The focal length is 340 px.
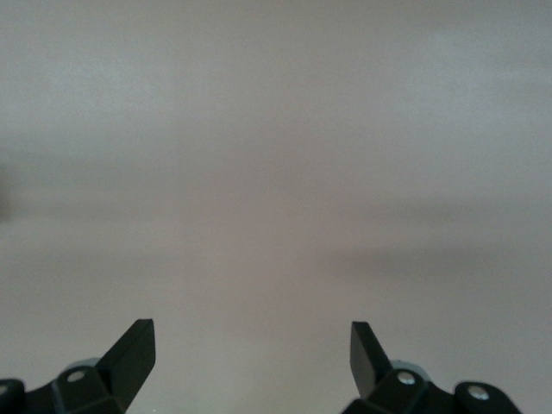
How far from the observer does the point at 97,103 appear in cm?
46.5

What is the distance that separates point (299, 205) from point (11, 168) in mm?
427

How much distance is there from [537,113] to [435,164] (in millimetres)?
154

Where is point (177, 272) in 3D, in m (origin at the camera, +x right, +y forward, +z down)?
(-0.157, 0.518, 0.101)

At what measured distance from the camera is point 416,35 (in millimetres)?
444

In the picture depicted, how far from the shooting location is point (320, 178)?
0.485m

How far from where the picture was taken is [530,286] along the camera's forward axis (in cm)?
51.6

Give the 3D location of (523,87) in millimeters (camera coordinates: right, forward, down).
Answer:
(339, 456, -167)

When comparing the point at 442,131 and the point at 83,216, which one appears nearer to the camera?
the point at 442,131

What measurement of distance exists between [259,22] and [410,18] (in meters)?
0.202

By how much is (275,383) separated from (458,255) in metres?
0.361

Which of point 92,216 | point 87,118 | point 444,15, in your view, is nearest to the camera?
point 444,15

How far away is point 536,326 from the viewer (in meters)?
0.529

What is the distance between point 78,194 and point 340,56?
1.397 feet

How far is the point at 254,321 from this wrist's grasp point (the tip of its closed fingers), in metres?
0.391

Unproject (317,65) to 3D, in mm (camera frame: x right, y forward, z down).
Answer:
(54, 453, -195)

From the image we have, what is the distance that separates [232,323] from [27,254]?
33.7cm

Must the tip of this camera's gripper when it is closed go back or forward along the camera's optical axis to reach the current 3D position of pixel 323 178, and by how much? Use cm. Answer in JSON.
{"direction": "forward", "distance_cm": 32.1}

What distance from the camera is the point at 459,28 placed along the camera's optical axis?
0.441 metres

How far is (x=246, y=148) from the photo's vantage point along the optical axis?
18.78 inches

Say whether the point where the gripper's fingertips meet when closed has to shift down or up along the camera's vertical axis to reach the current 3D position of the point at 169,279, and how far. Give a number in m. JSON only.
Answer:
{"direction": "down", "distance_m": 0.052}

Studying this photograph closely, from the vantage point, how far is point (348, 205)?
493 millimetres

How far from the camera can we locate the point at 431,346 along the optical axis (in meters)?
0.539

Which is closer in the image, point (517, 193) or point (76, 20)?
point (76, 20)

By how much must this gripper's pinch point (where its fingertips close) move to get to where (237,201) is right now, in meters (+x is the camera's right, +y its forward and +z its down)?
(-0.049, 0.329, -0.070)

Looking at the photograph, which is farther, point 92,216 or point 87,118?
point 92,216

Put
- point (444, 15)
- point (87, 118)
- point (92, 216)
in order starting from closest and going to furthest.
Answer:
point (444, 15) → point (87, 118) → point (92, 216)
